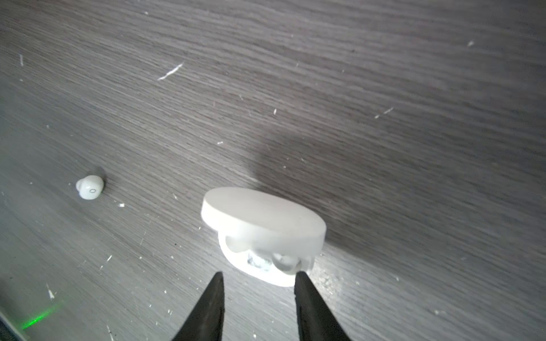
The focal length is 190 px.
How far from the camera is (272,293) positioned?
133 mm

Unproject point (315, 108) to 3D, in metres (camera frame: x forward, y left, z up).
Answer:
(0.110, -0.031, 0.034)

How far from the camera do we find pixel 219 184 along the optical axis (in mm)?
137

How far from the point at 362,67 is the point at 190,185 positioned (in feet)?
0.43

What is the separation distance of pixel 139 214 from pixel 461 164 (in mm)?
219

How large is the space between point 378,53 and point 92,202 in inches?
9.96

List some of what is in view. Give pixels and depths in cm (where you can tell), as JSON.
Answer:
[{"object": "white charging case", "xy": [263, 233]}, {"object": "table", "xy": [341, 114], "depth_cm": 10.6}]

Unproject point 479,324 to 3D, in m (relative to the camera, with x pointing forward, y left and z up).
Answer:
(0.098, -0.112, -0.073)

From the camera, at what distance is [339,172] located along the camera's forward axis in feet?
0.36

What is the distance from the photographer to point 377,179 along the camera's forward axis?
0.10m

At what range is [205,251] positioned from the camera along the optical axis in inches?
5.81

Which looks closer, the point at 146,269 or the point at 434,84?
the point at 434,84

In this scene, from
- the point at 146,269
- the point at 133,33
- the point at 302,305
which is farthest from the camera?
the point at 146,269

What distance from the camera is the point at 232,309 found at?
0.479 feet

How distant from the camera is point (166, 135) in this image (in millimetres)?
146

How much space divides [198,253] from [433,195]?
0.15 metres

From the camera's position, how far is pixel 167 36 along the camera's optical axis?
0.14 metres

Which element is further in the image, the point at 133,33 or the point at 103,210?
the point at 103,210
